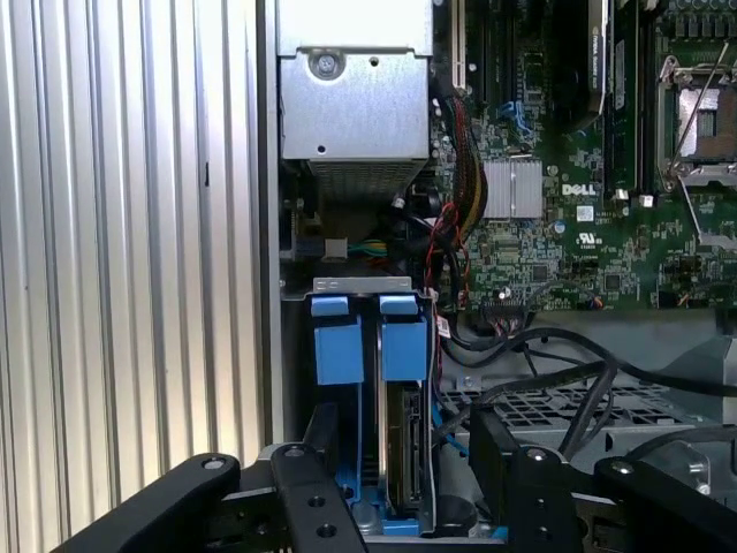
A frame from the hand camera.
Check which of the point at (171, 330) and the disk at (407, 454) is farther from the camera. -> the point at (171, 330)
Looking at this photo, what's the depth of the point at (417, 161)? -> The camera is 19.8 centimeters from the point at (417, 161).
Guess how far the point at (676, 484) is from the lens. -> Approximately 9.9 centimeters.
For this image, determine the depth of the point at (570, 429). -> Close to 26.7 centimeters.
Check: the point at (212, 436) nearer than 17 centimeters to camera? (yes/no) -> No
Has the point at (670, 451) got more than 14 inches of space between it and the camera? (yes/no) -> No
